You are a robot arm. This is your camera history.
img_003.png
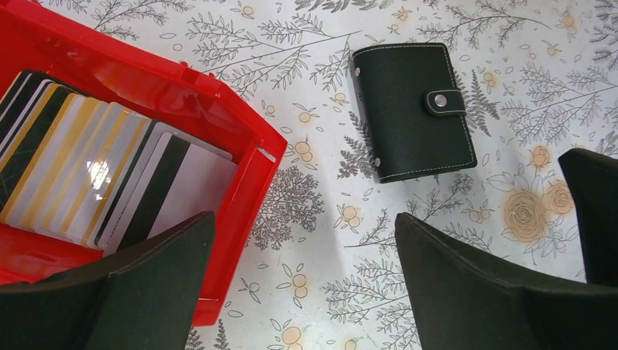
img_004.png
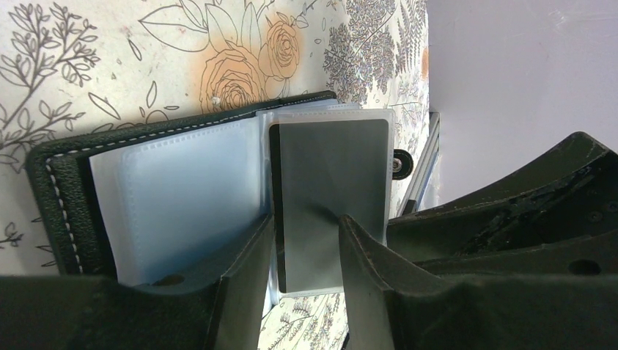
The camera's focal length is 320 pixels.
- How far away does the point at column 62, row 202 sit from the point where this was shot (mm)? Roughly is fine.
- 75 millimetres
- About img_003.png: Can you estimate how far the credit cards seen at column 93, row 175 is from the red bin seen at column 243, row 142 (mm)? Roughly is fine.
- 93 millimetres
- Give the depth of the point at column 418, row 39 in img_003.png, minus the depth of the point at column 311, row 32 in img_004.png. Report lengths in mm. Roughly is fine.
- 99 millimetres
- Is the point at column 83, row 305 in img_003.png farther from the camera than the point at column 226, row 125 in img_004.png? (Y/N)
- N
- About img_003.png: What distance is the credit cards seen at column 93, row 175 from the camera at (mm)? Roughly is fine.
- 191 millimetres
